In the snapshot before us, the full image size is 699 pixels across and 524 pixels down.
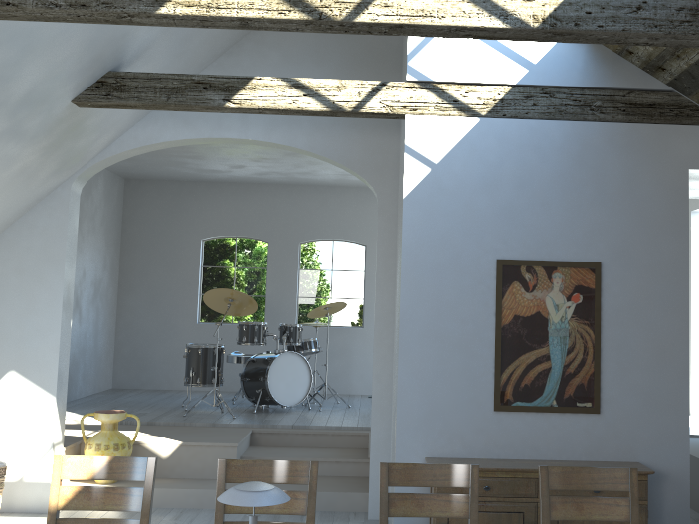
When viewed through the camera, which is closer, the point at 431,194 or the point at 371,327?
the point at 431,194

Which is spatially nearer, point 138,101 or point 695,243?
point 138,101

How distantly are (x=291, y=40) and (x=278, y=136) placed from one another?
2.78ft

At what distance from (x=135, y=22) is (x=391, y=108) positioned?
2.26 meters

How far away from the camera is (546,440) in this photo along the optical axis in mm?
6053

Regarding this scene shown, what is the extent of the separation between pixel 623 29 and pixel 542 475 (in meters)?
2.18

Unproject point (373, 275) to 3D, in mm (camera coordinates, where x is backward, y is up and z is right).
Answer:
(-12580, -196, 343)

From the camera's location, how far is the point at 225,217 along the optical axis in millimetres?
12674

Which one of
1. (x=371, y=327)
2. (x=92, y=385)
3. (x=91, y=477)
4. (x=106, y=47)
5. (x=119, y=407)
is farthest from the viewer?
(x=371, y=327)

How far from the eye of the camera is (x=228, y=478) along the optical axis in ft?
13.6

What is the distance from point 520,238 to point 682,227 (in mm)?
1160

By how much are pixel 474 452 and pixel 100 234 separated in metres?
7.22

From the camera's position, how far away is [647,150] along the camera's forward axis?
242 inches

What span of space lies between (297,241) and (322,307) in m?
2.14

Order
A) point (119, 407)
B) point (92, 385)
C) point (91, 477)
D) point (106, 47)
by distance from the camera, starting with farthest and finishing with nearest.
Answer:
1. point (92, 385)
2. point (119, 407)
3. point (106, 47)
4. point (91, 477)

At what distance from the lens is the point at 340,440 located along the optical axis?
8.97 meters

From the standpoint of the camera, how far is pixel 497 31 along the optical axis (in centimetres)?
428

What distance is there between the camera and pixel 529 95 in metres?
6.20

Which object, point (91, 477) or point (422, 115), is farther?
point (422, 115)

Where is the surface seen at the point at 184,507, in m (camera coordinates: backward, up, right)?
(-7.62, -2.06, -1.38)

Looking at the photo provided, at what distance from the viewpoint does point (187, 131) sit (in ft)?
24.7

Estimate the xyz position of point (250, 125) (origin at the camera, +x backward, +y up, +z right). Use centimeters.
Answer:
(-751, 116, -84)

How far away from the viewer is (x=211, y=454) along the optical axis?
26.5 ft
